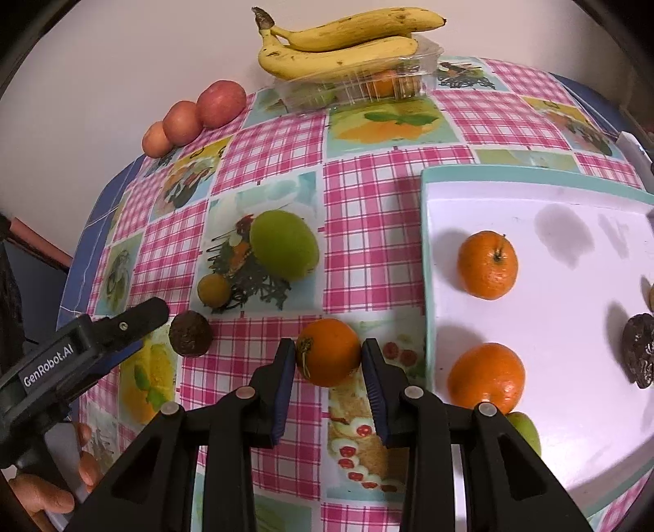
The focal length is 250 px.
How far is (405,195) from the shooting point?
164 millimetres

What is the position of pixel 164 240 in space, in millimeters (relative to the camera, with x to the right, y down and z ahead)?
(-184, -46, 240)

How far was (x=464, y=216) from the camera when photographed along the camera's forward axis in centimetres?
14.2

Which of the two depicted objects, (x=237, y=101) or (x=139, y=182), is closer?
(x=237, y=101)

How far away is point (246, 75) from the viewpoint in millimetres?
297

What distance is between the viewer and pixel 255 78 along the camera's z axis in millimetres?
303

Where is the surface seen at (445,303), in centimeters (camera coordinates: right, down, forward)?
(6.8, 1.3, 13.1)

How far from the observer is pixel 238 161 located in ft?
0.779

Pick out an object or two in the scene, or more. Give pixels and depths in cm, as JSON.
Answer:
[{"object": "tray", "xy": [531, 184], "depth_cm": 11.9}]

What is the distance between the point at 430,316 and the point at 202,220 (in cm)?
22.0

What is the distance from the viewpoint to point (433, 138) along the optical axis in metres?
0.169

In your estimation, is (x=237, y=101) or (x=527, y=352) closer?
(x=527, y=352)

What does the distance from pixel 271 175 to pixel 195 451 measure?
8.41 inches

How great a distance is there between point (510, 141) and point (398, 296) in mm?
172

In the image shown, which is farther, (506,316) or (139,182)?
(139,182)

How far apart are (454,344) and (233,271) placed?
0.543ft

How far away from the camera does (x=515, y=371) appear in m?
0.082

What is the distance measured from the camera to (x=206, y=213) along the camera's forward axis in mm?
225
